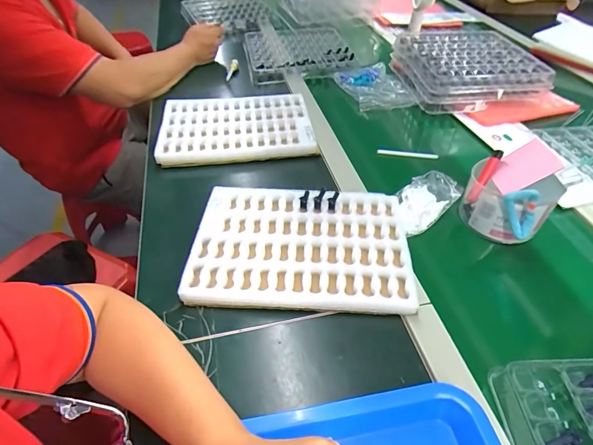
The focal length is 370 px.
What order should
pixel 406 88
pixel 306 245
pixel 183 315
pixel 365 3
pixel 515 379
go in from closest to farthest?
pixel 515 379 < pixel 183 315 < pixel 306 245 < pixel 406 88 < pixel 365 3

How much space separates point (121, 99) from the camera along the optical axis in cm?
69.5

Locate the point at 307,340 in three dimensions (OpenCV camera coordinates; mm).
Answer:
(12, 130, 410)

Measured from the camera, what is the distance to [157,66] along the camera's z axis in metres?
0.762

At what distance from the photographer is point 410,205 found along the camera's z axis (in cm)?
54.0

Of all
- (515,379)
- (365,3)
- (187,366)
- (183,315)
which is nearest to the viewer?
(187,366)

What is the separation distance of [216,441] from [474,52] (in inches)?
34.59

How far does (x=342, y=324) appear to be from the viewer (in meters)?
0.428

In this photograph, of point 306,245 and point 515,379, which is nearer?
point 515,379

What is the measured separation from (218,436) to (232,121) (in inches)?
21.60

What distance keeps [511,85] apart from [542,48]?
376 mm

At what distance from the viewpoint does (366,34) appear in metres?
1.138

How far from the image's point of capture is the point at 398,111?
2.573 ft

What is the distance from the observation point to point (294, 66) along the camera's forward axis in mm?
850

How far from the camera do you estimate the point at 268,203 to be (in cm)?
52.9

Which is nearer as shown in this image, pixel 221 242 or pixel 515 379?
pixel 515 379

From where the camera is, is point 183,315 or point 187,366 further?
point 183,315

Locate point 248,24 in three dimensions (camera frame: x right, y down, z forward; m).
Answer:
(-0.141, -0.584, 1.090)

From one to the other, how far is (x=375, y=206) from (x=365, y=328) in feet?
0.607

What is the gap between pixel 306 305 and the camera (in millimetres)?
423

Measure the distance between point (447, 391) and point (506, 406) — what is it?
0.066 metres

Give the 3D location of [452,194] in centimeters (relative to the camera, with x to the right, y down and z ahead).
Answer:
(23.5, -4.1, 55.7)

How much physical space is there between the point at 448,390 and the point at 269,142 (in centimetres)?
47.1
